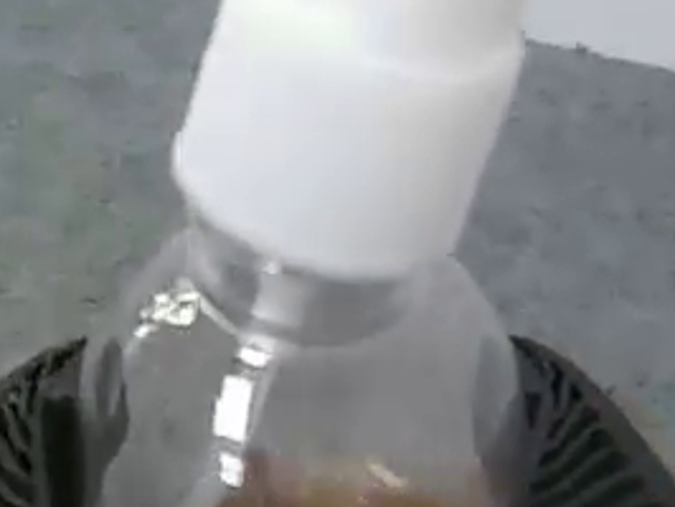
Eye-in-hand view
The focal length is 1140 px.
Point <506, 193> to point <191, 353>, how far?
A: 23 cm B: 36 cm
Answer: A
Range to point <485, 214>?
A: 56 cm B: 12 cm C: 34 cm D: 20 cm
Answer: C
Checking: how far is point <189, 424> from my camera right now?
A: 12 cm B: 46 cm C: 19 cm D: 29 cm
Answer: A
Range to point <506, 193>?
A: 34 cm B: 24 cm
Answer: A
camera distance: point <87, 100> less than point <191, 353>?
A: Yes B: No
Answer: B
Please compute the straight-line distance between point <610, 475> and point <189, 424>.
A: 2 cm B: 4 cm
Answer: B
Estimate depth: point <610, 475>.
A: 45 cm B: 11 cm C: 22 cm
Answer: B
